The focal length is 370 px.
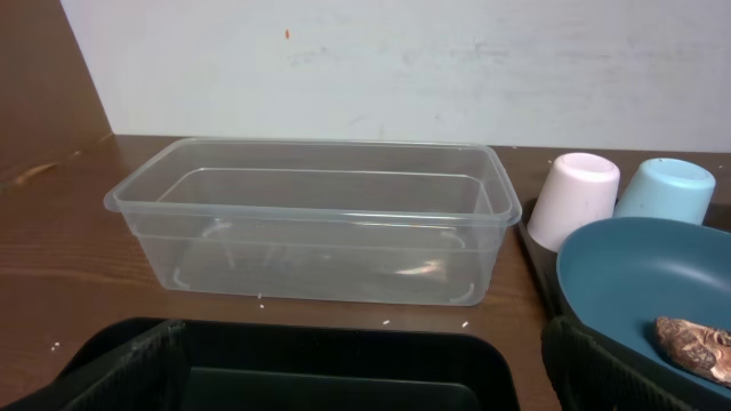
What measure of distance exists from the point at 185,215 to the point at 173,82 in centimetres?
38.8

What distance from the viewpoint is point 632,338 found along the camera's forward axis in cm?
27.7

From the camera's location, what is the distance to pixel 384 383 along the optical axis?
25.3 centimetres

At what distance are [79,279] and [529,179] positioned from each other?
0.521 m

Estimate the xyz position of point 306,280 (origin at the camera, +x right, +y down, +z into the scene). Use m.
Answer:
(-0.051, 0.061, 0.304)

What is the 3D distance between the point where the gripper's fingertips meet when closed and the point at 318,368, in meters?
0.180

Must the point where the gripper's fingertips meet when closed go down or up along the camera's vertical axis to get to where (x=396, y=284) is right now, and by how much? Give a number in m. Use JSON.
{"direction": "down", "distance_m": 0.030}

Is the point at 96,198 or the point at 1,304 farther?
the point at 96,198

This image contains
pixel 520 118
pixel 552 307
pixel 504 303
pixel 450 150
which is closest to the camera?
pixel 552 307

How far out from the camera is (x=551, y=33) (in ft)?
1.598

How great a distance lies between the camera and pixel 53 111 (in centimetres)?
52.1

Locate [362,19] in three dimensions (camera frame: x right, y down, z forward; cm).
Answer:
(-0.8, -25.0, 49.5)

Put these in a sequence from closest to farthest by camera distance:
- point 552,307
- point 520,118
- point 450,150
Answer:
point 552,307 → point 450,150 → point 520,118

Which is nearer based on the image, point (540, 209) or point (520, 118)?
point (540, 209)

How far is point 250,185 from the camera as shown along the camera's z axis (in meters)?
0.385

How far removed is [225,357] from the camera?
25.8 centimetres

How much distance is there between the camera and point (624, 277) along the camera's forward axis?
322 mm

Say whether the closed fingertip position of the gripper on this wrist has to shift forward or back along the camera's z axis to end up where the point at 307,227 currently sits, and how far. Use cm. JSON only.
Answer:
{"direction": "forward", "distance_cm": 17.4}

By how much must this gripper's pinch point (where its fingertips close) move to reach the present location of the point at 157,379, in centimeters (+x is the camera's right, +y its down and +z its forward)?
(-4.5, 0.4, -1.5)

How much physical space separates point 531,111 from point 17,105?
69.9cm

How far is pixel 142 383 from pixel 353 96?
516 millimetres

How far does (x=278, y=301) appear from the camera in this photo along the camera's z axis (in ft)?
1.048

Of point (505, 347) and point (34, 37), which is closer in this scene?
point (505, 347)

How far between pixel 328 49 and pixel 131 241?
34.7 centimetres

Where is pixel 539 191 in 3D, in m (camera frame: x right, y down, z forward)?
(0.217, -0.019, 0.469)

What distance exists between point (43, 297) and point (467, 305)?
37.3 cm

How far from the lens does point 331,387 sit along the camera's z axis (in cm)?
25.1
